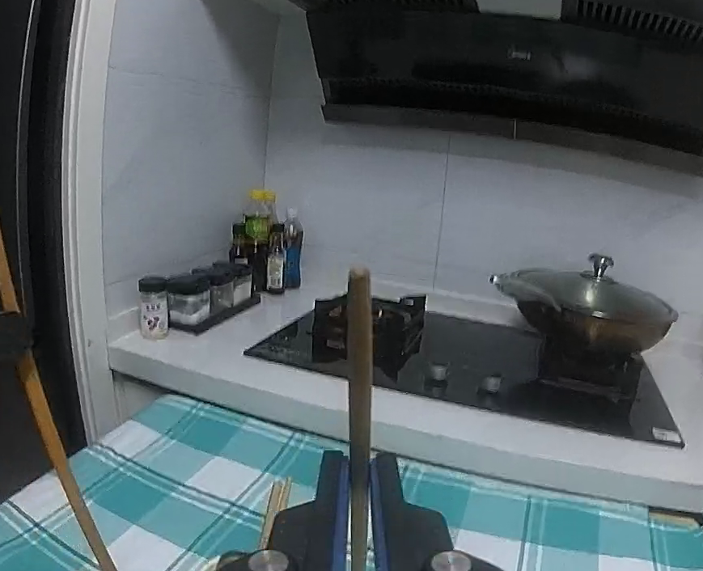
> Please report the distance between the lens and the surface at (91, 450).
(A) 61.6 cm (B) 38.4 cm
A
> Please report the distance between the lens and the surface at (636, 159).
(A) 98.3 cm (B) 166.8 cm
A
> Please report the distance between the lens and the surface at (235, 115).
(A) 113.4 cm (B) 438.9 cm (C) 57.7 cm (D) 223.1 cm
A
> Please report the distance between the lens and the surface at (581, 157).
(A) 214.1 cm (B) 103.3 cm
B
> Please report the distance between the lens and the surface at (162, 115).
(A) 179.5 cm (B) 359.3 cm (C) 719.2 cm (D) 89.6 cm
D
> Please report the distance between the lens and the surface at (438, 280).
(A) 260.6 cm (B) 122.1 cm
B
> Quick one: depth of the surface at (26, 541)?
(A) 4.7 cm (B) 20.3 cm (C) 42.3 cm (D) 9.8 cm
C
